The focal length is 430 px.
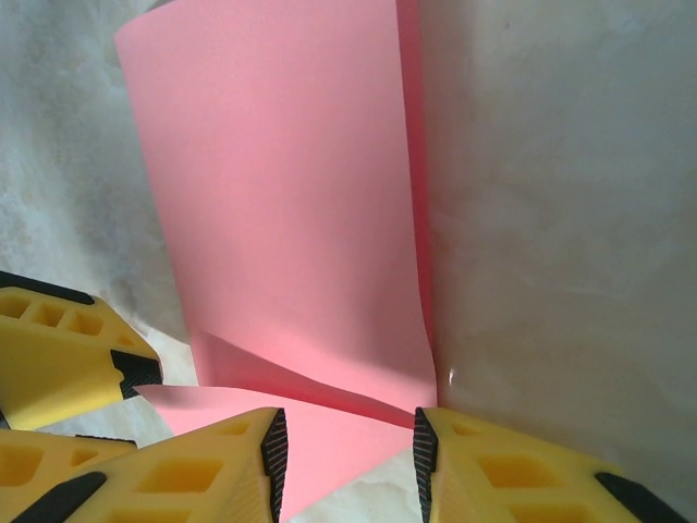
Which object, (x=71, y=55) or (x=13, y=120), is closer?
(x=71, y=55)

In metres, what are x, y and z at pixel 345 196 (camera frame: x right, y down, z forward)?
(-0.001, -0.016, 0.098)

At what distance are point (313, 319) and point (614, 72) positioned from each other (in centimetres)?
8.5

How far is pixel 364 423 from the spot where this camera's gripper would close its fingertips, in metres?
0.022

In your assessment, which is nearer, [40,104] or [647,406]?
[647,406]

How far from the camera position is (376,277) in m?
0.099

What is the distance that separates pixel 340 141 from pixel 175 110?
67 millimetres

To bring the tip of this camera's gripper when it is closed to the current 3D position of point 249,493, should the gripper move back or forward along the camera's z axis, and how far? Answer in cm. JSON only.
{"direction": "back", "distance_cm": 2.5}

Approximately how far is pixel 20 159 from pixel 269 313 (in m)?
0.215

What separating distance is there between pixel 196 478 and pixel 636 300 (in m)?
0.077

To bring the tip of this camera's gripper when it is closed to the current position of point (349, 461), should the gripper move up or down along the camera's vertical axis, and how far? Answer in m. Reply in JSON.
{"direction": "down", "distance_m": 0.021}

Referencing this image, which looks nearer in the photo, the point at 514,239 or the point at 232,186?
the point at 514,239

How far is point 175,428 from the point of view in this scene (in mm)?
177

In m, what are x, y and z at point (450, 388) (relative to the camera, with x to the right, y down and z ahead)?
(0.022, 0.027, 0.094)

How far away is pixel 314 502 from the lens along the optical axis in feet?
0.461

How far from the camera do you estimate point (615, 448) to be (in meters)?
0.075

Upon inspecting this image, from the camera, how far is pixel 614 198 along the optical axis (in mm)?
65

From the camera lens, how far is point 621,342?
70 millimetres

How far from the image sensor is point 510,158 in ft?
0.241

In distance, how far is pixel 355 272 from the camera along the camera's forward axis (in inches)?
4.04

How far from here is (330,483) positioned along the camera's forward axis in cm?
13.1

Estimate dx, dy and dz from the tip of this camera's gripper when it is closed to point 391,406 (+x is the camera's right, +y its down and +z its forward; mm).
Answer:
(10, 0, 13)

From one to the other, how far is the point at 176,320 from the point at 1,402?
0.063 metres

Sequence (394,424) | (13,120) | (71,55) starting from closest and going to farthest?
(394,424) → (71,55) → (13,120)

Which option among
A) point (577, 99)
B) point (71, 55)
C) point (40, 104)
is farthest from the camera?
point (40, 104)

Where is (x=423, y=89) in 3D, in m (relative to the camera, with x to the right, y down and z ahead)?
(0.014, -0.033, 0.080)

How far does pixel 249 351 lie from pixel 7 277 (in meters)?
0.092
